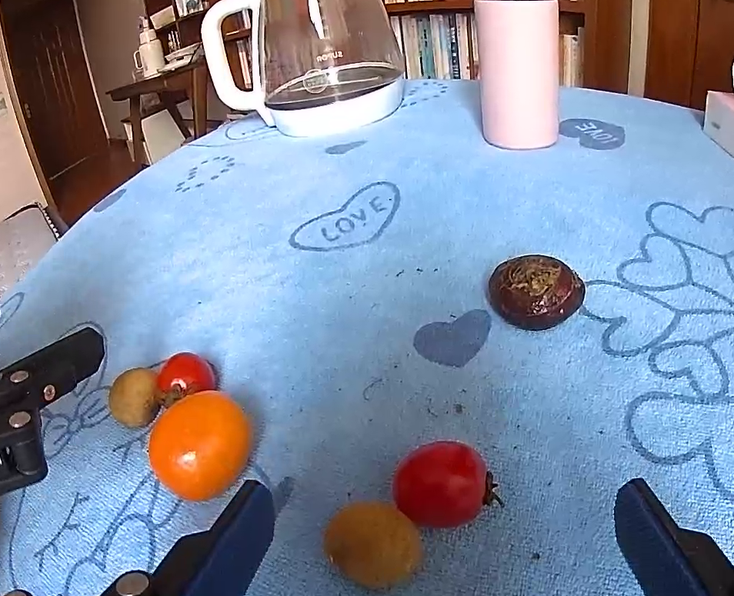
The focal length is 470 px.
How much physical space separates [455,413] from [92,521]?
0.154 meters

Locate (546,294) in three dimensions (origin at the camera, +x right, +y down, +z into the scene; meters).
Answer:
(0.074, -0.003, 0.186)

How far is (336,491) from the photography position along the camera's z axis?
153mm

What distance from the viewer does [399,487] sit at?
13.2 cm

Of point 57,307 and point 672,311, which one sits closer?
point 672,311

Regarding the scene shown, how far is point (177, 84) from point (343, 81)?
1.749 meters

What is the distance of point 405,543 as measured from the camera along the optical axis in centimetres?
11.7

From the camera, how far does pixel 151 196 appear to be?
15.46 inches

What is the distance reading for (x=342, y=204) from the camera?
31.3 centimetres

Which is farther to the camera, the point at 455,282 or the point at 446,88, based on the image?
the point at 446,88

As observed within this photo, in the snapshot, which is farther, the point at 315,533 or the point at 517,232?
the point at 517,232

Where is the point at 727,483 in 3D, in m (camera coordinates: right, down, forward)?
(0.122, 0.061, 0.118)

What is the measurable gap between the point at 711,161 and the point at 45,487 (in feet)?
1.617

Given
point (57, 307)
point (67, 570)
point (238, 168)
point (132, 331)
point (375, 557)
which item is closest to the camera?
point (375, 557)

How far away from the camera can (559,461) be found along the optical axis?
0.144 m

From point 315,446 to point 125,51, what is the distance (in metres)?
4.429

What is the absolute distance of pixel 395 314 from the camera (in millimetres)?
221

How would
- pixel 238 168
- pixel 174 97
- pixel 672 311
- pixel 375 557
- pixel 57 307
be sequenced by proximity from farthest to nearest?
pixel 174 97, pixel 238 168, pixel 57 307, pixel 672 311, pixel 375 557

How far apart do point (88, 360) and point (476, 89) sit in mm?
468

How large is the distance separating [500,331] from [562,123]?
11.23 inches

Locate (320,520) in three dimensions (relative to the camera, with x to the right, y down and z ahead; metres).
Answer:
(-0.017, 0.073, 0.145)

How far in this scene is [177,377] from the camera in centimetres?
18.7

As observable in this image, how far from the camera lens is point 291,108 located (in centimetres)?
44.0
